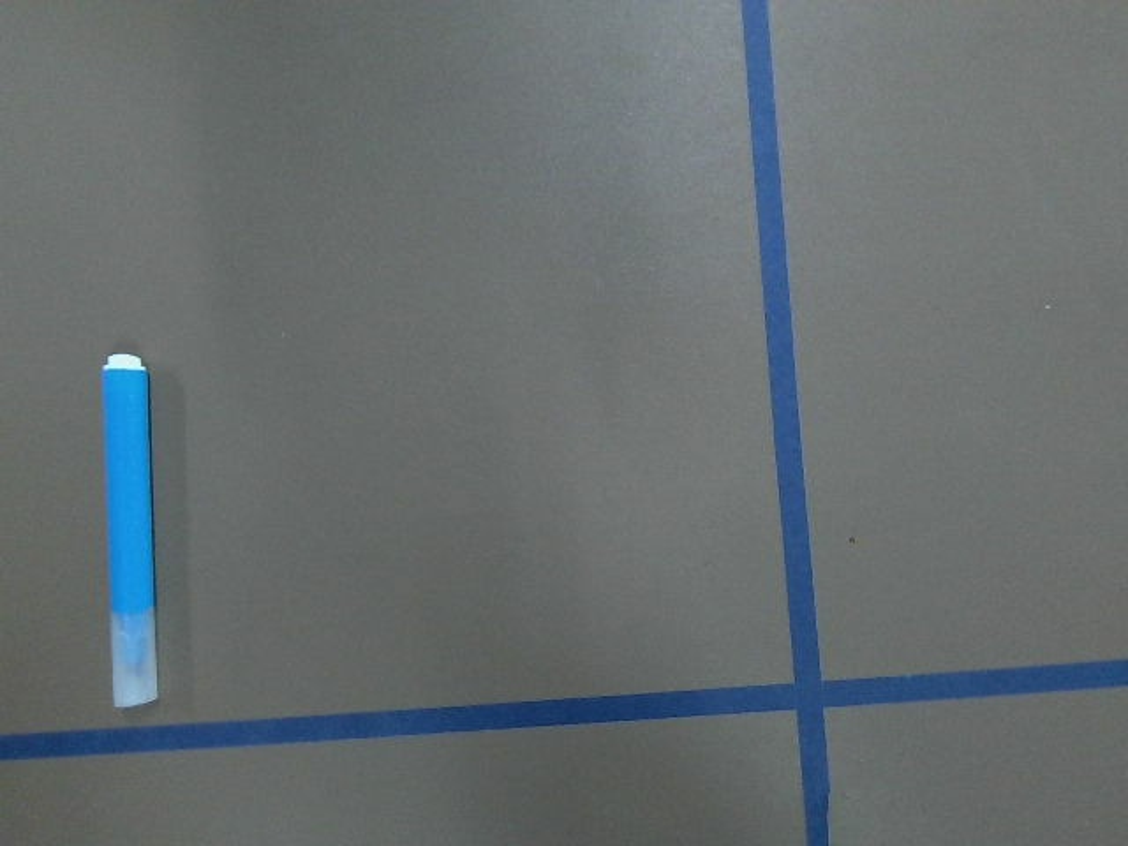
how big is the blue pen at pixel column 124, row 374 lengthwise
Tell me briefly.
13.3 cm, roughly.

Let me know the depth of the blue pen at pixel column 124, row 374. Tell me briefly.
Depth: 30.9 cm.

